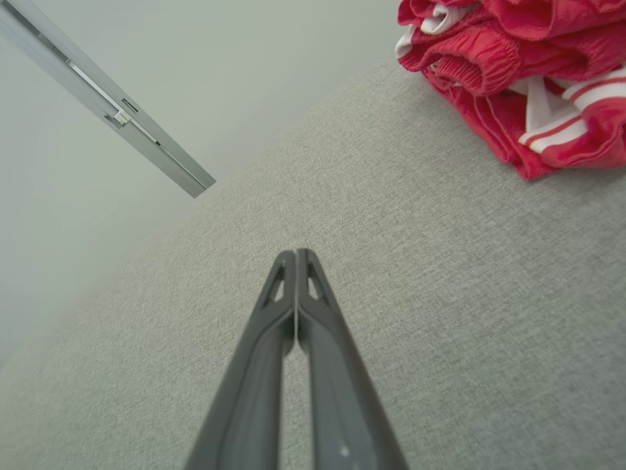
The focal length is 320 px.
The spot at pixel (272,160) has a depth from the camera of 36.0 centimeters.
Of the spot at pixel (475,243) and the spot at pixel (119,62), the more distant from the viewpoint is the spot at pixel (119,62).
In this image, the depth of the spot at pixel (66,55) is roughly 55.4 centimeters.
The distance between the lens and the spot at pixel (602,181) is 15.7 centimeters.
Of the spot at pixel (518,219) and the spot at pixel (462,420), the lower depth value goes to the spot at pixel (462,420).
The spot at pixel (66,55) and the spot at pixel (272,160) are 52.8 centimeters apart.
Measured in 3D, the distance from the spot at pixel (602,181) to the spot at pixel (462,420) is 12.7 centimeters.
